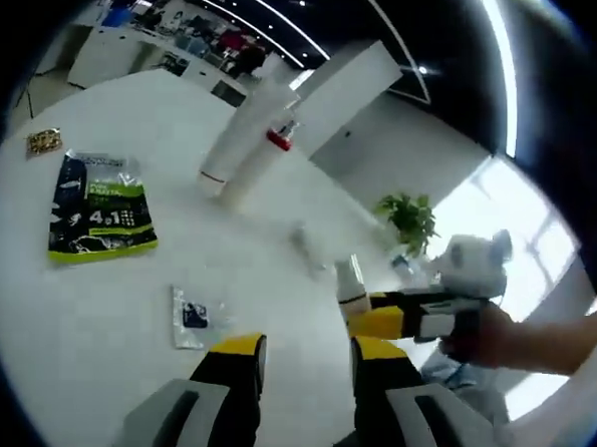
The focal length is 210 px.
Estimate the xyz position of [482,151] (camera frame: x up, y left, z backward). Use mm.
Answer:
(997, -2313, -1845)

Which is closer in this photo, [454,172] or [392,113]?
[454,172]

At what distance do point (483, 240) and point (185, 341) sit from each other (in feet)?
0.951

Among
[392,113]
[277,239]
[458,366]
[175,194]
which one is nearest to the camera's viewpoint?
[175,194]

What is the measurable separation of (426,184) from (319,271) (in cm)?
253.4

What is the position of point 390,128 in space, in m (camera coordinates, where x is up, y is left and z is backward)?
(1.513, -1.406, -2.863)

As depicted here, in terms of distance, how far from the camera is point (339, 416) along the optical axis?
159 mm

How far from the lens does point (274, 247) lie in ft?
1.075

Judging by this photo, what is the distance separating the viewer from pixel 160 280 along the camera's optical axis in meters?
0.154

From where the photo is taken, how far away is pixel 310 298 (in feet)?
0.977

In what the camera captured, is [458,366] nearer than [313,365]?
No

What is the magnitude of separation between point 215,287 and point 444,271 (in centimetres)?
25.6

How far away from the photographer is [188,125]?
1.325 feet

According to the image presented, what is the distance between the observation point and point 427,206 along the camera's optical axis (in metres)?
1.019

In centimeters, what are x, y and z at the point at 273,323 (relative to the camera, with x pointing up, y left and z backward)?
(-10.9, 2.9, -21.5)

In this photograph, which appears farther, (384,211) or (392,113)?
(392,113)

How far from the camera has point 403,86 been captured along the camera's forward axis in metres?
2.702

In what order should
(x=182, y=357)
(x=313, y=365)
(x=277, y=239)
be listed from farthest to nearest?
(x=277, y=239), (x=313, y=365), (x=182, y=357)

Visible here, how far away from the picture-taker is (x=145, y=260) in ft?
0.510

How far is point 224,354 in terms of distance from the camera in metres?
0.072

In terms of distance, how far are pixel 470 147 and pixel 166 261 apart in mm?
3140

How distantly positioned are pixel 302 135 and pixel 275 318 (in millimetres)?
2770

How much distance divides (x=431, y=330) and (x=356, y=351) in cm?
10.6
